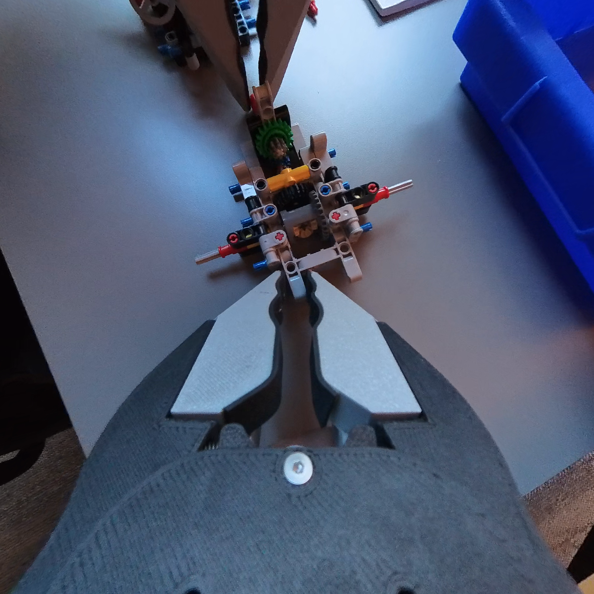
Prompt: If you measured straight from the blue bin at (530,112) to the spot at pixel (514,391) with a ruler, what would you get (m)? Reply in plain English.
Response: Taking depth into account, the blue bin at (530,112) and the spot at pixel (514,391) are 0.149 m apart.

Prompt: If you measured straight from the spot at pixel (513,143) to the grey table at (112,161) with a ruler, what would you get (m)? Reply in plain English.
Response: Taking depth into account, the spot at pixel (513,143) and the grey table at (112,161) are 0.259 m apart.

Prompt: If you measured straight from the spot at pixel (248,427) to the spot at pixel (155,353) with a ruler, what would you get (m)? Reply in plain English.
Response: Taking depth into account, the spot at pixel (248,427) and the spot at pixel (155,353) are 0.107 m apart.

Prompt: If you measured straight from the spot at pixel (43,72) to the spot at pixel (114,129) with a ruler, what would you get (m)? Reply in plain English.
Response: Taking depth into account, the spot at pixel (43,72) and the spot at pixel (114,129) are 0.074 m apart.

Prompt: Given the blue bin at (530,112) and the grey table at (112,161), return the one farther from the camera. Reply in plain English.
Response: Of the blue bin at (530,112) and the grey table at (112,161), the one farther from the camera is the grey table.

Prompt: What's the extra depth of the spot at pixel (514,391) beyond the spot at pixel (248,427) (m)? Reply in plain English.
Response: From the viewpoint, the spot at pixel (514,391) is farther than the spot at pixel (248,427) by approximately 0.073 m.

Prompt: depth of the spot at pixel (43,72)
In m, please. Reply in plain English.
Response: Relative to the camera, the spot at pixel (43,72) sits at a depth of 0.181 m.

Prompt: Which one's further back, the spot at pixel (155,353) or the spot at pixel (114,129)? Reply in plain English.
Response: Of the spot at pixel (155,353) and the spot at pixel (114,129), the one farther from the camera is the spot at pixel (114,129).

